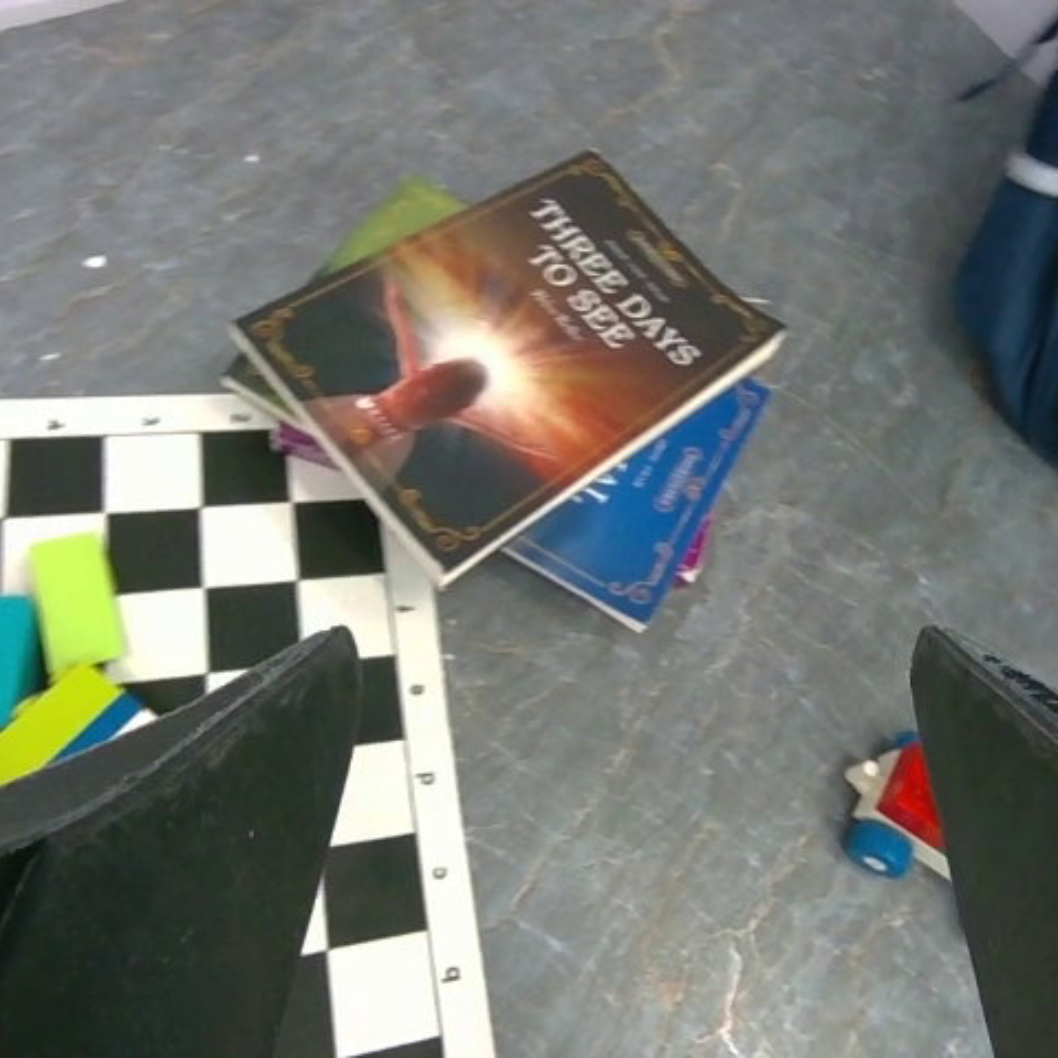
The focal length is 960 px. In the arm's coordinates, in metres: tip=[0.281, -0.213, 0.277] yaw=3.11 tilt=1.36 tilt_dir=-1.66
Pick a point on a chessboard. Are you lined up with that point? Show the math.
Chessboard: pixel (258, 560)
Spot straight below the gripper: (476, 875)
Error right in the image ≈ -0.102 m
Error up in the image ≈ 0.123 m
Image right, in the arm's axes = (cos(yaw), sin(yaw)) = (cos(3.11), sin(3.11)) = (-1.000, 0.032)
Image up, in the arm's axes = (-sin(yaw), cos(yaw)) = (-0.032, -1.000)
Move = error right · image right + error up · image up = -0.102 · (-1.000, 0.032) + 0.123 · (-0.032, -1.000) = (0.098, -0.126) m
Goal = tip + move = (0.281, -0.213) + (0.098, -0.126) = (0.379, -0.339) m
Distance to move = √(0.098² + (-0.126)²) = 0.160 m
Lined up (within 0.02 m)? 0.160 ≥ 0.02, so no
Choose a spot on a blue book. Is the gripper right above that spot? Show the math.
Blue book: pixel (609, 541)
Spot straight below the gripper: (476, 875)
Error right in the image ≈ 0.044 m
Error up in the image ≈ 0.134 m
Image right, in the arm's axes = (cos(yaw), sin(yaw)) = (cos(3.11), sin(3.11)) = (-1.000, 0.032)
Image up, in the arm's axes = (-sin(yaw), cos(yaw)) = (-0.032, -1.000)
Move = error right · image right + error up · image up = 0.044 · (-1.000, 0.032) + 0.134 · (-0.032, -1.000) = (-0.048, -0.133) m
Goal = tip + move = (0.281, -0.213) + (-0.048, -0.133) = (0.233, -0.346) m
Distance to move = √((-0.048)² + (-0.133)²) = 0.141 m
Lined up (within 0.02 m)? 0.141 ≥ 0.02, so no
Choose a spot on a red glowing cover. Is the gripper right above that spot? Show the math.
Red glowing cover: pixel (499, 353)
Spot straight below the gripper: (476, 875)
Error right in the image ≈ -0.011 m, ignoring height (the point only appears right of the landing spot because of the viewpoint)
Error up in the image ≈ 0.214 m
Image right, in the arm's axes = (cos(yaw), sin(yaw)) = (cos(3.11), sin(3.11)) = (-1.000, 0.032)
Image up, in the arm's axes = (-sin(yaw), cos(yaw)) = (-0.032, -1.000)
Move = error right · image right + error up · image up = -0.011 · (-1.000, 0.032) + 0.214 · (-0.032, -1.000) = (0.004, -0.214) m
Goal = tip + move = (0.281, -0.213) + (0.004, -0.214) = (0.285, -0.427) m
Distance to move = √(0.004² + (-0.214)²) = 0.214 m
Lined up (within 0.02 m)? 0.214 ≥ 0.02, so no
